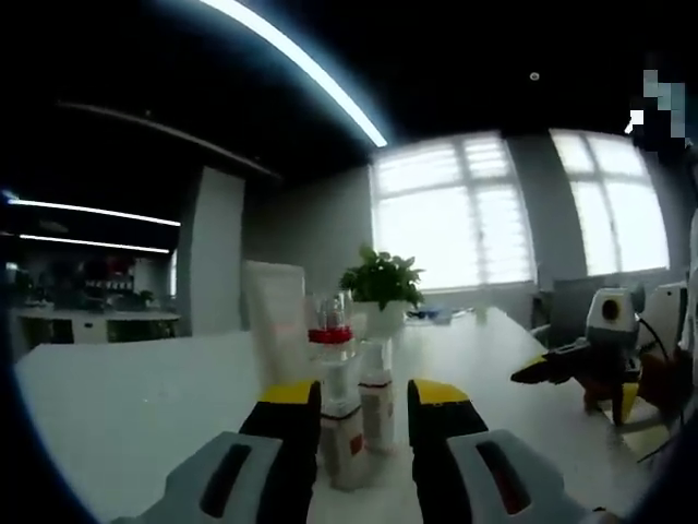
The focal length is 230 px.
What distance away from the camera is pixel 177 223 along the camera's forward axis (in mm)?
3229

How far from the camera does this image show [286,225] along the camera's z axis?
3.110 meters

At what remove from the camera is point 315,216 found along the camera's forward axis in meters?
2.900

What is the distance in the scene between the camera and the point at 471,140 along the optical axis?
7.161ft

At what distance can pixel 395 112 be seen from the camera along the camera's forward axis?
2.221 m

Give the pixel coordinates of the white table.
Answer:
(131, 404)

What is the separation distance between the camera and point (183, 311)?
2057 millimetres

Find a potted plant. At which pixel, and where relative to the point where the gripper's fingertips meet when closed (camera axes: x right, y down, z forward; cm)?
(382,286), offset (9.4, -0.7, 82.1)

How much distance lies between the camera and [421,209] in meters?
2.433

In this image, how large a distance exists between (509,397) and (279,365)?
30.7cm

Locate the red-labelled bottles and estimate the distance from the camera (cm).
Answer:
(351,426), 13.5 cm

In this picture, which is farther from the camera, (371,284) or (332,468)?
(371,284)

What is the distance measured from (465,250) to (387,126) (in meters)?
1.782

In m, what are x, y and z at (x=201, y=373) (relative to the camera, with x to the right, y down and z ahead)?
(-0.332, 0.204, 0.369)

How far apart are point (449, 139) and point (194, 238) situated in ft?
10.427

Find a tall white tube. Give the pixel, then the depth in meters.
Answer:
(275, 317), 0.151 meters

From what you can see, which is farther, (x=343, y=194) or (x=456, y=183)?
(x=343, y=194)

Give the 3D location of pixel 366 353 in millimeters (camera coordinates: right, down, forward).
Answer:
(6, 64, 184)

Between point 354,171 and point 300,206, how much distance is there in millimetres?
893

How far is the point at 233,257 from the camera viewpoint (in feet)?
8.344

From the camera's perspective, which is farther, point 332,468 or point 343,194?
point 343,194
